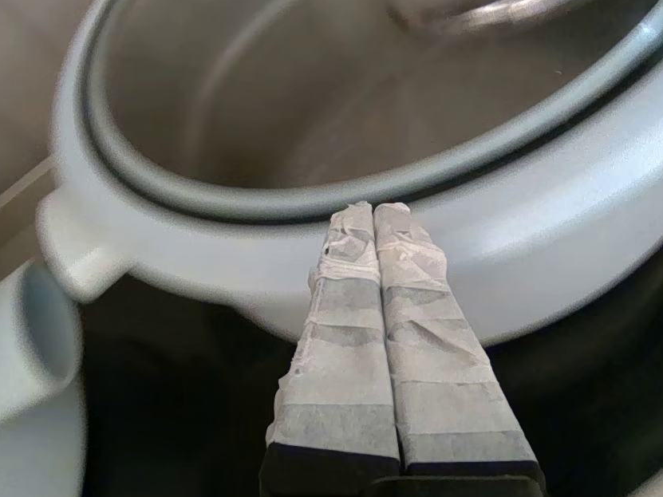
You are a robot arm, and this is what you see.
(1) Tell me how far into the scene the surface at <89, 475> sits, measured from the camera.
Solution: 11.2 inches
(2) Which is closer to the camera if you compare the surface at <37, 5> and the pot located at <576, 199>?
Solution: The pot located at <576, 199>
